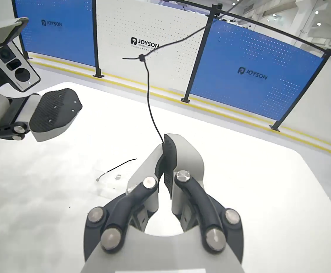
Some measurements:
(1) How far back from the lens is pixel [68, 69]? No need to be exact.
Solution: Around 8 feet.
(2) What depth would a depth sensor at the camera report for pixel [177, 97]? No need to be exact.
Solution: Around 7 feet.
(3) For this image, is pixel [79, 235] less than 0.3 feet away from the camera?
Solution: Nope.
